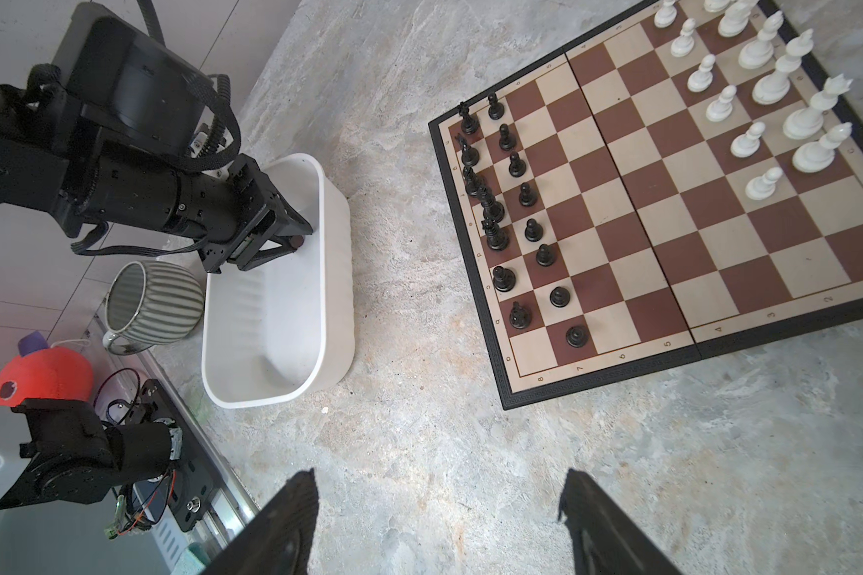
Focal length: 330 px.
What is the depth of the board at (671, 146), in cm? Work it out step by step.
Physical span ≈ 29.1 cm
Opposite edges: (635, 6), (726, 352)
Span in the image = √((726 - 635)² + (352 - 6)²) = 358 px
Depth = focal length × physical span / span in the image = 330 × 29.1 / 358 = 26.8 cm
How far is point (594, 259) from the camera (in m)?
0.274
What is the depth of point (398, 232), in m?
0.373
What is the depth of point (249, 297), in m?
0.416
